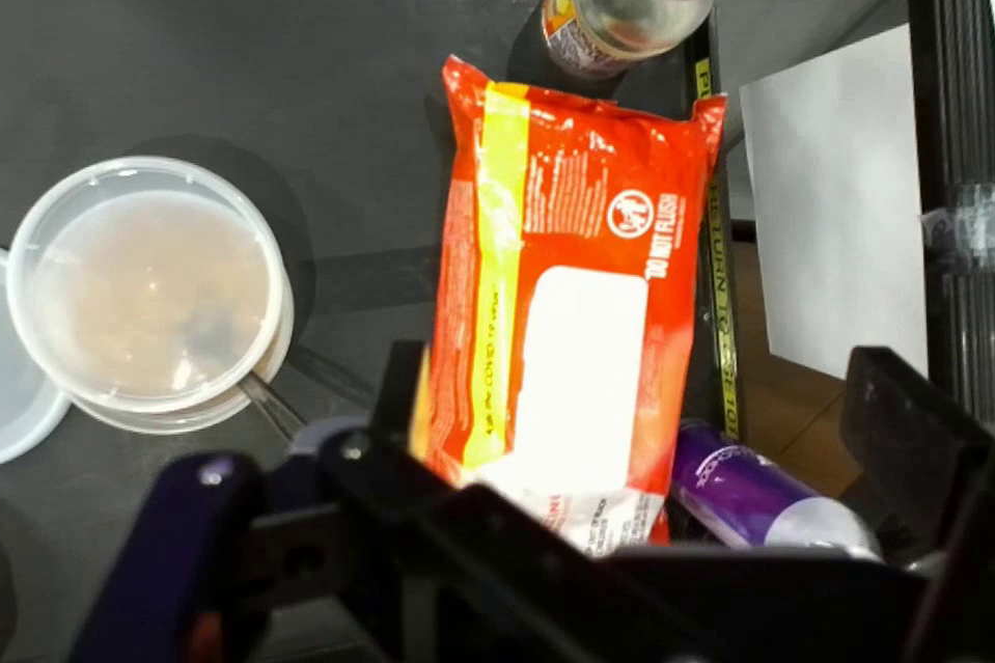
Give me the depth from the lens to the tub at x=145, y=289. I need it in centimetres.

Approx. 36.5 centimetres.

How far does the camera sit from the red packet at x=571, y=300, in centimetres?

Approx. 37.5 centimetres.

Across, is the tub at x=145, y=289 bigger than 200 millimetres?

No.

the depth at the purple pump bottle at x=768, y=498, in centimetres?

Approx. 34.3 centimetres.

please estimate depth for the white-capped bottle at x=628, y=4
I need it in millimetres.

Approx. 318 millimetres.

